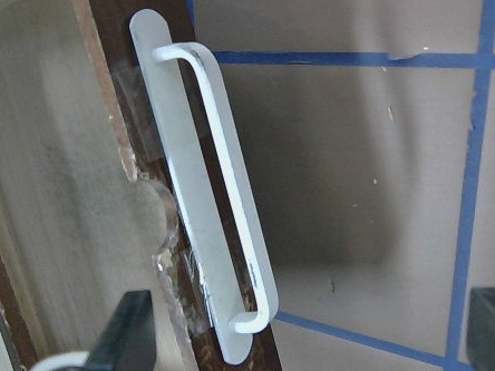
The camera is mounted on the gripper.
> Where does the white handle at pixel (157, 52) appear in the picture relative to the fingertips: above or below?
above
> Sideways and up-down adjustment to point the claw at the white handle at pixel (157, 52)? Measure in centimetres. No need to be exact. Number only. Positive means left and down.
(7, -8)
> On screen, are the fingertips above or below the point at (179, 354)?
above
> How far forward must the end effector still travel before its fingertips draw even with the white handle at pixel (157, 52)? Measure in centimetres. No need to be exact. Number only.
12
